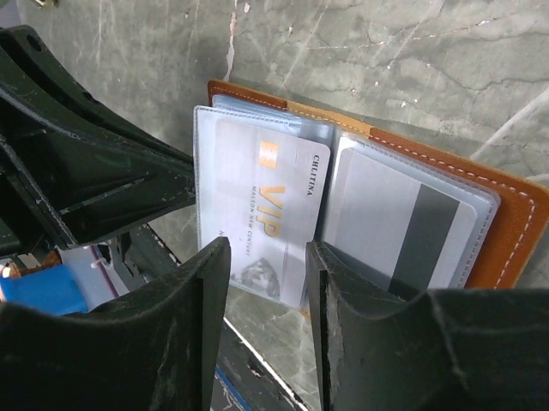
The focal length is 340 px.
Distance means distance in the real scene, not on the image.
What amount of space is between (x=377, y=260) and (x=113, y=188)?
136 mm

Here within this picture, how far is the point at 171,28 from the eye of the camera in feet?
0.674

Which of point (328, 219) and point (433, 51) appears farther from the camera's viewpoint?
point (328, 219)

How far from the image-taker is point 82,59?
33.4 centimetres

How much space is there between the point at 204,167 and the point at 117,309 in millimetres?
99

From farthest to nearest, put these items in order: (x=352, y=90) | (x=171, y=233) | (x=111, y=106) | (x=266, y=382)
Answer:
1. (x=111, y=106)
2. (x=171, y=233)
3. (x=266, y=382)
4. (x=352, y=90)

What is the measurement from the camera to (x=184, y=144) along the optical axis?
0.744 feet

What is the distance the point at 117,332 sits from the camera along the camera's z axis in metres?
0.046

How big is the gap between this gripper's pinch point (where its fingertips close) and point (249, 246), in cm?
2.3

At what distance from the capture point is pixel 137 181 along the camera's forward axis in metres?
0.175

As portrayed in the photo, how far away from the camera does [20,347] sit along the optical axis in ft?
0.111

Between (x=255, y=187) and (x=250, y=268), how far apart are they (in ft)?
0.148

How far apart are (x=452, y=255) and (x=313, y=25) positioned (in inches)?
3.90

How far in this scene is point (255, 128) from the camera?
142 millimetres

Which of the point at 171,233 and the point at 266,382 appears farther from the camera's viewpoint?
the point at 171,233

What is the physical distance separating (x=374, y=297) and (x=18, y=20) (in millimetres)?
642

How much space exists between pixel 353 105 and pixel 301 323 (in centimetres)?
11.8

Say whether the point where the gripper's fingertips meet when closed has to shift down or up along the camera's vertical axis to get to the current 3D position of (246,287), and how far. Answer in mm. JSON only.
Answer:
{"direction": "down", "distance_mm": 28}

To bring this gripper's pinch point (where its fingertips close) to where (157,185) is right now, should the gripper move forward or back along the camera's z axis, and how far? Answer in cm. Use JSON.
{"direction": "forward", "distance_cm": 3.2}

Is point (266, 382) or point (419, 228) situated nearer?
point (419, 228)

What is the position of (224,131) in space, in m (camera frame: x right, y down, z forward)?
(-0.025, -0.032, 0.149)

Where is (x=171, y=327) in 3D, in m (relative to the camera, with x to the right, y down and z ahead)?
(-0.022, 0.025, 0.068)

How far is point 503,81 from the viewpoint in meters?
0.092

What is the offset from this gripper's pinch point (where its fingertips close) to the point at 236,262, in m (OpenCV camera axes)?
(-0.020, 0.014, 0.026)

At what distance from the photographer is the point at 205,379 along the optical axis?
0.315 ft

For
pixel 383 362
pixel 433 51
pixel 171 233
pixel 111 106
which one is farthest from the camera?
pixel 111 106

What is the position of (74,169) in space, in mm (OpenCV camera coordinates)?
(-101, -17, 164)
